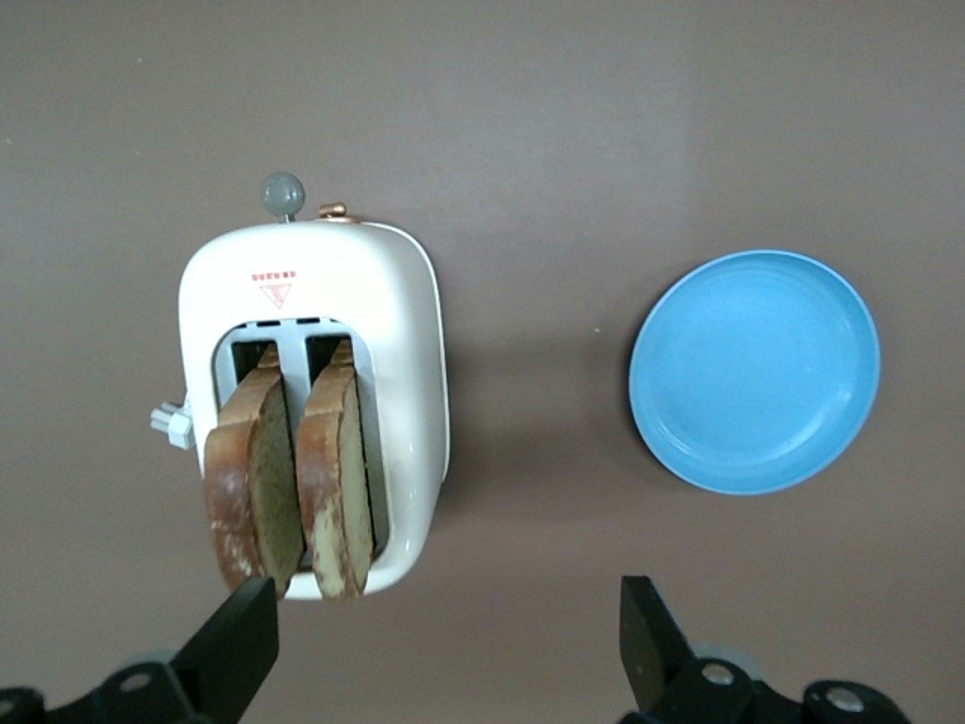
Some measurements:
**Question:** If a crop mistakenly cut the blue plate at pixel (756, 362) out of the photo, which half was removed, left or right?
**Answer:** right

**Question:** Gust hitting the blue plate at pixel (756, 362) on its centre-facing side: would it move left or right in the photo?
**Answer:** right

